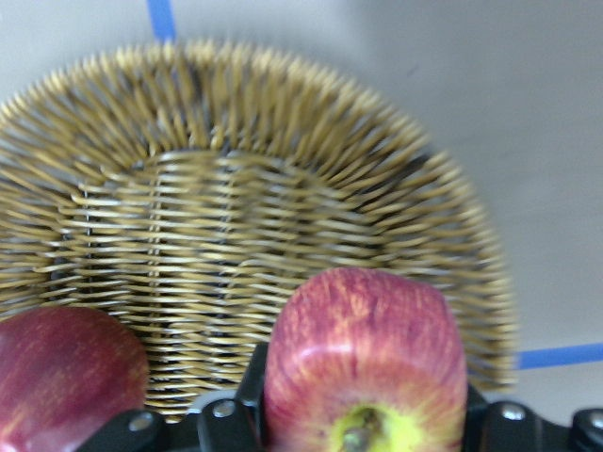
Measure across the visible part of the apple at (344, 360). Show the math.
Real size ≈ 5.2 cm
Endpoints: (267, 360), (464, 360)
Size in pixels = 464 - 267 = 197 px
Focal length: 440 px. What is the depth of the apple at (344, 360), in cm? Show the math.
Distance = focal length × real size / size in pixels = 440 × 5.2 / 197 = 11.6 cm
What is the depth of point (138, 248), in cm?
21.0
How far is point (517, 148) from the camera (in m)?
0.19
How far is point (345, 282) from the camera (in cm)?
12.4
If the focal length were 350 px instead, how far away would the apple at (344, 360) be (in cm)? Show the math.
Distance = focal length × real size / size in pixels = 350 × 5.2 / 197 = 9.2 cm
